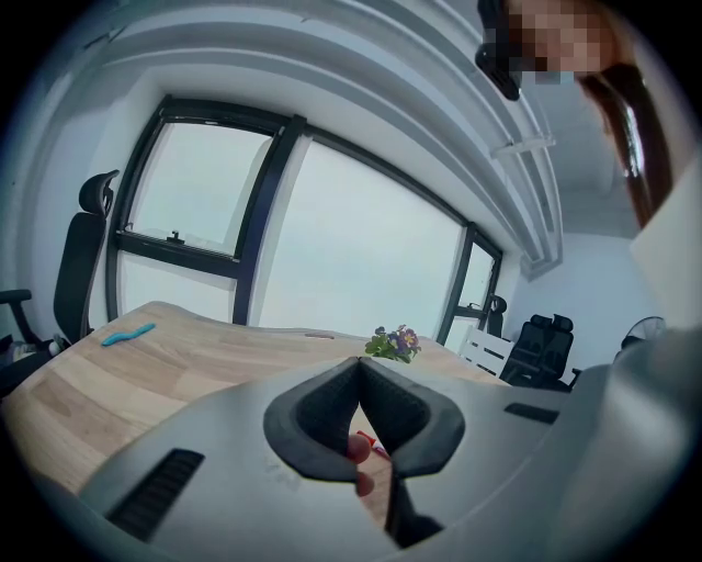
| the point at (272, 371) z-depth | 35.7 centimetres |
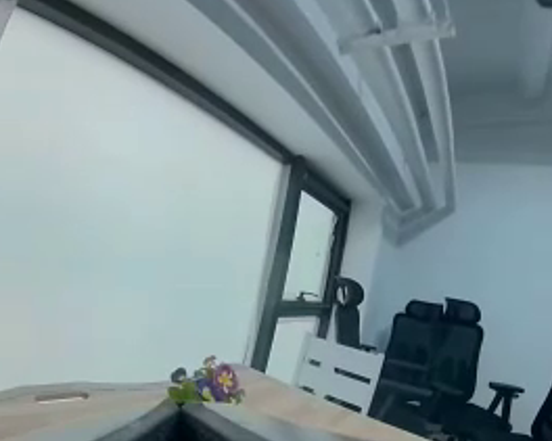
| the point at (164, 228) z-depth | 114.8 centimetres |
